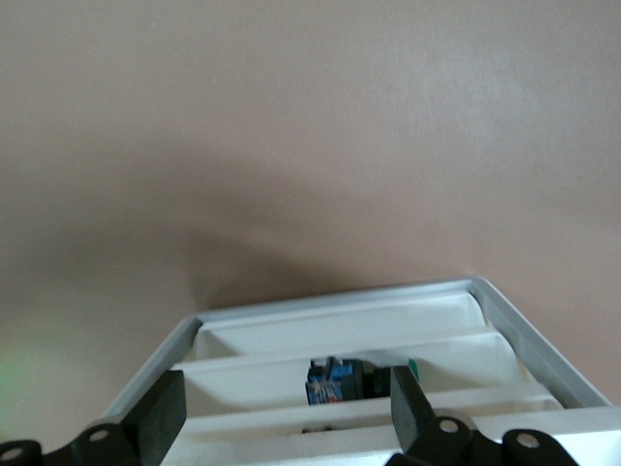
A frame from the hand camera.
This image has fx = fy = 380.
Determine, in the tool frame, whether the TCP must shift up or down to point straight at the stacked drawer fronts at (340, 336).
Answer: down
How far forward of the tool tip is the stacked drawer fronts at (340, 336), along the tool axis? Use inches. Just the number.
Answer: 6.6
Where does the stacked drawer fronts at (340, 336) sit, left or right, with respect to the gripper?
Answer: right
